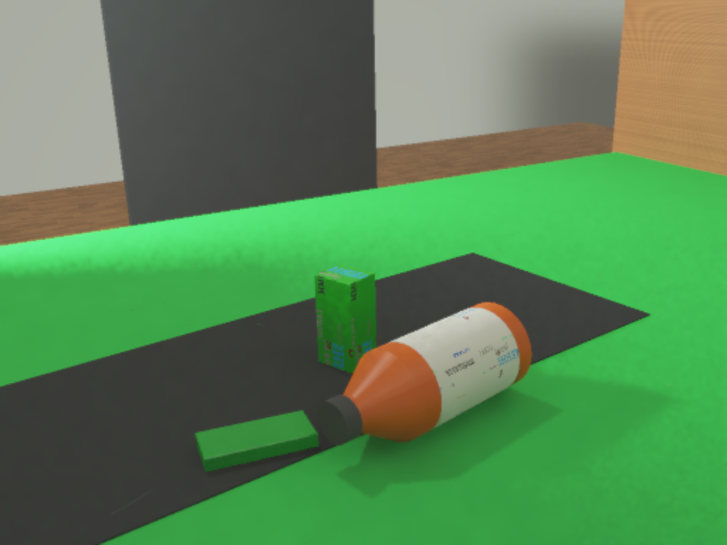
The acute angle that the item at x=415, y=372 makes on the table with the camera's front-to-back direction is 48°.
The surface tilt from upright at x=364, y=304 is 0°.
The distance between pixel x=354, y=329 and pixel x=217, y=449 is 0.16 metres.
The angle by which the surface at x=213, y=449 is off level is 2°.
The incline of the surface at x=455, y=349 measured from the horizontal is 37°.
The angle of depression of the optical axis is 20°.
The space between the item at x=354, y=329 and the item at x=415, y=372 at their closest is 0.06 metres.
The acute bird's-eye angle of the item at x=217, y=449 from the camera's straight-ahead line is 69°.
